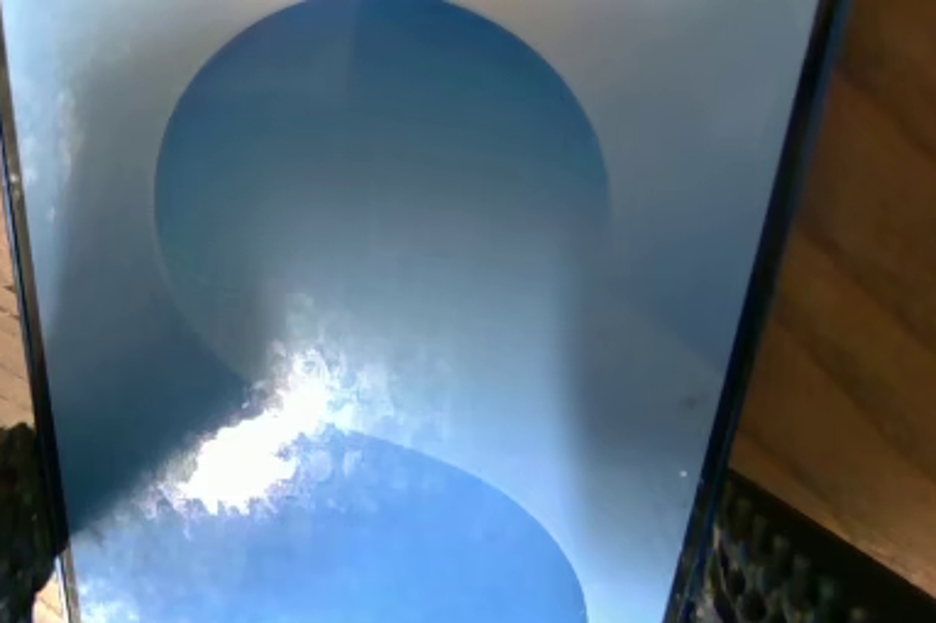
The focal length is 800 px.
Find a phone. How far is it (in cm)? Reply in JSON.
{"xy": [409, 28], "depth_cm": 7.1}
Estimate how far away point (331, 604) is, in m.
0.095
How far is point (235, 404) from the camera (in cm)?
8.6
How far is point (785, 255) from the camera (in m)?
0.082
